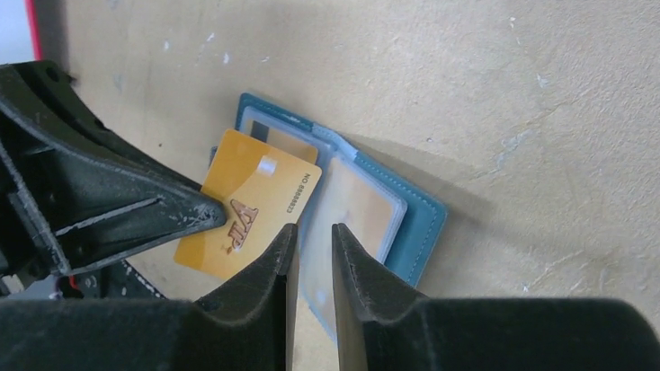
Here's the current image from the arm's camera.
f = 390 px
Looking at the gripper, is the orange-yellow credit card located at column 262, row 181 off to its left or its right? left
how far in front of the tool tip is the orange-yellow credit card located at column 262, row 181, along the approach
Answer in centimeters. 5.0 centimeters
